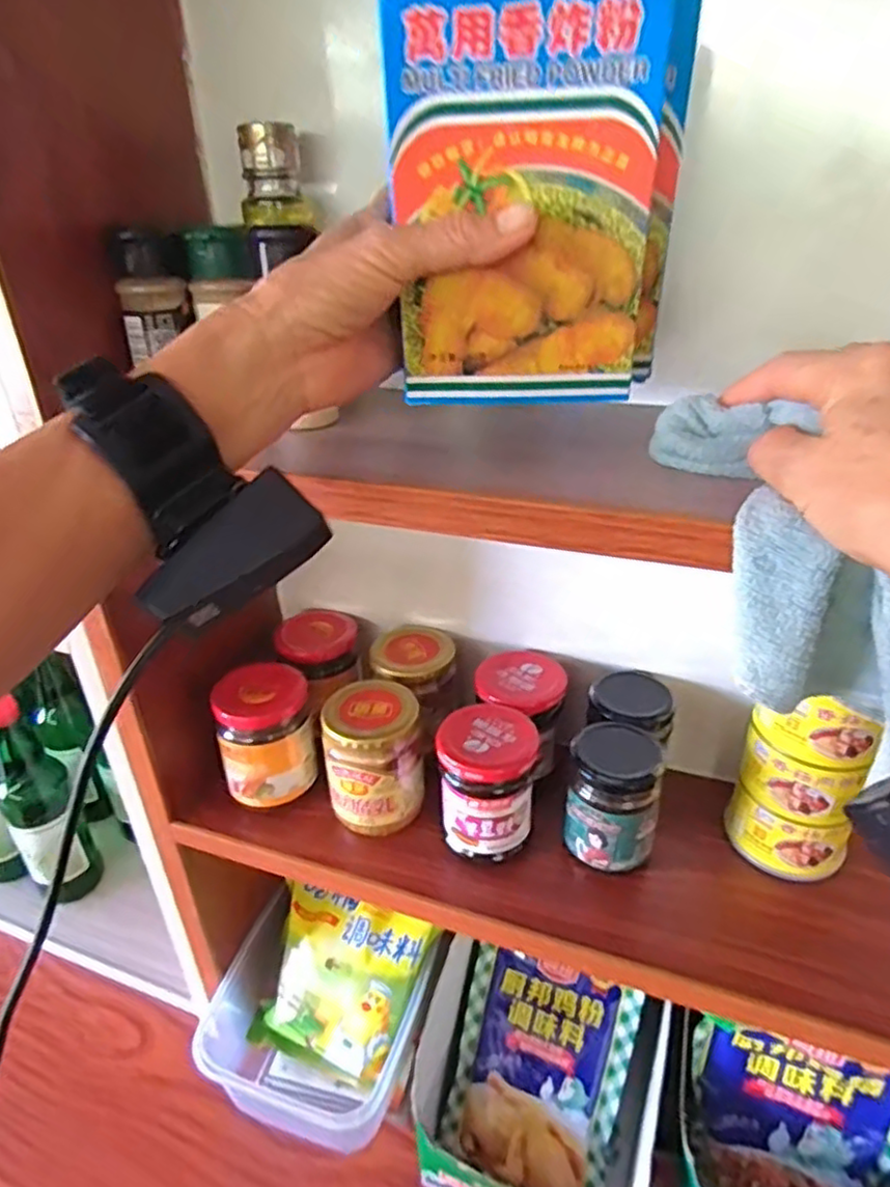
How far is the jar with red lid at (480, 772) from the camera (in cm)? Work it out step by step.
Endpoints: (485, 702), (485, 861)
Physical size ≈ 10.6 cm
Size in pixels = 861 − 702 = 159 px
Focal length ≈ 700 px
Depth = focal length × physical size ÷ size in pixels = 700 × 10.6 ÷ 159 = 46.7 cm
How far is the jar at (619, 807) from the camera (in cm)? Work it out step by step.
Endpoints: (619, 724), (606, 873)
Physical size ≈ 9.7 cm
Size in pixels = √((619 − 606)² + (873 − 724)²) = 150 px
Depth = focal length × physical size ÷ size in pixels = 700 × 9.7 ÷ 150 = 45.3 cm
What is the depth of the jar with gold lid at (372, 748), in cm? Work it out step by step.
Endpoints: (366, 679), (381, 836)
Physical size ≈ 11.1 cm
Size in pixels = √((381 − 366)² + (836 − 679)²) = 158 px
Depth = focal length × physical size ÷ size in pixels = 700 × 11.1 ÷ 158 = 49.2 cm
